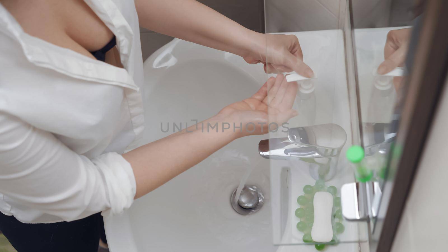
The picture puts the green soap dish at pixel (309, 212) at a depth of 98.1 cm.
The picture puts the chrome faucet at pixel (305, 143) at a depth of 94.8 cm.
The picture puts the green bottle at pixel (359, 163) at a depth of 81.3 cm.
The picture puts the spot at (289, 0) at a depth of 123.0 cm.
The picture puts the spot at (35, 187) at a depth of 89.4 cm.
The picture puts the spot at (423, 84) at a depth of 57.7 cm.
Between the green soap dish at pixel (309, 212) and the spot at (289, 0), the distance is 51.7 cm.
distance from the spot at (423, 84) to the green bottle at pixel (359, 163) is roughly 25.8 cm
